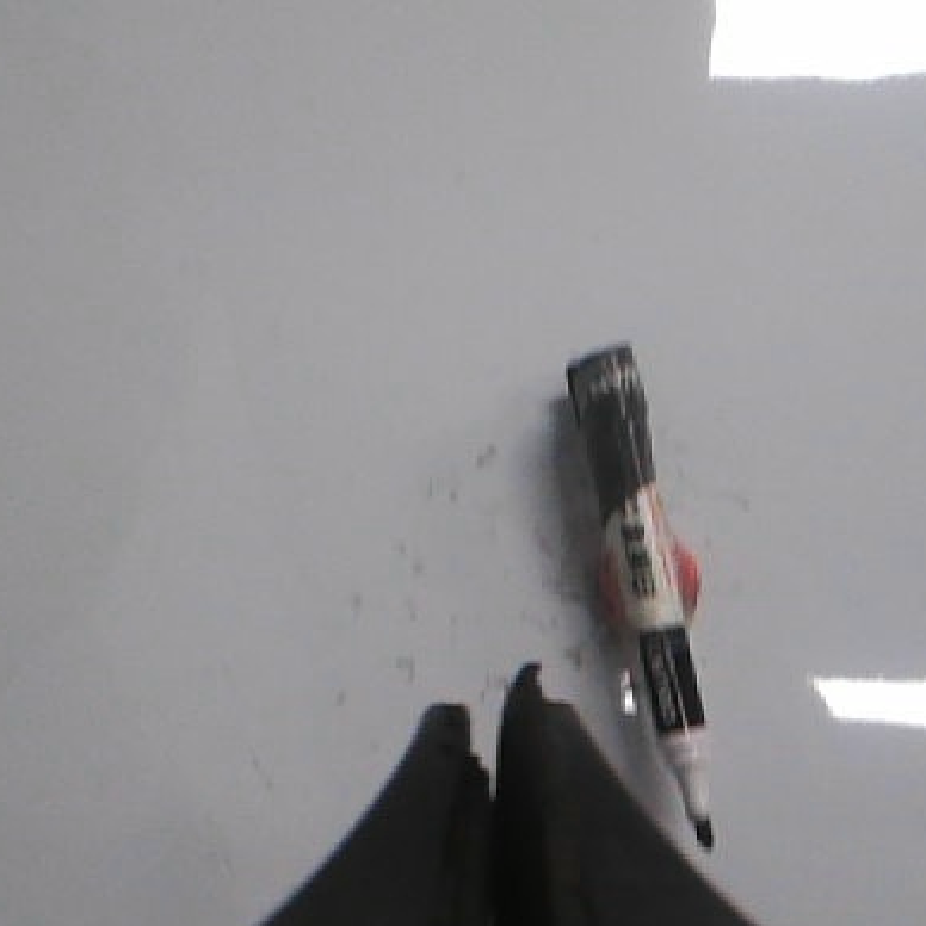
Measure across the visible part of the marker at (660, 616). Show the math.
Real size: about 12.1 cm
Edges: (584, 358), (706, 769)
Apparent size = sqrt((706 - 584)^2 + (769 - 358)^2) = 429 px
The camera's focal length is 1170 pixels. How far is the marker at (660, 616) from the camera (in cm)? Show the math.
Distance from the camera = focal length * real size / apparent size = 1170 * 12.1 / 429 = 33.0 cm
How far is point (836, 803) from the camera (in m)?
0.339
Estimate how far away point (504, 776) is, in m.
0.118
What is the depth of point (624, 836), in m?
0.094
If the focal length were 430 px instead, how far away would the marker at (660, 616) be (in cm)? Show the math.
Distance from the camera = focal length * real size / apparent size = 430 * 12.1 / 429 = 12.1 cm
